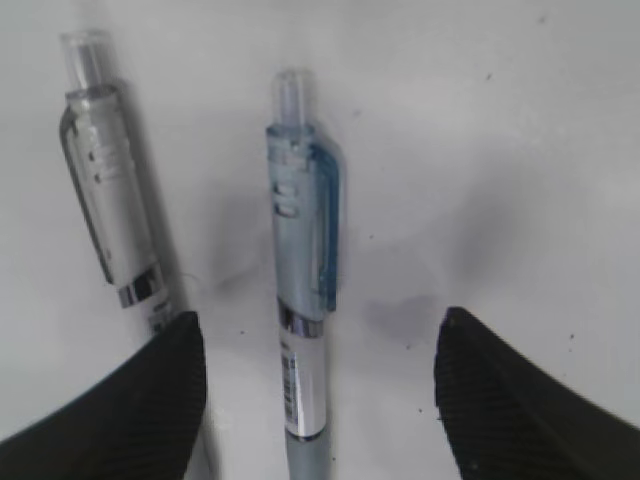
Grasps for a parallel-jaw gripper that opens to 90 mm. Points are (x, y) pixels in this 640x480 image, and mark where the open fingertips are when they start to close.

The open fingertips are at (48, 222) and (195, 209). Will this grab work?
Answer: Yes

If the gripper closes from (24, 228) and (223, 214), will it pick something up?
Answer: Yes

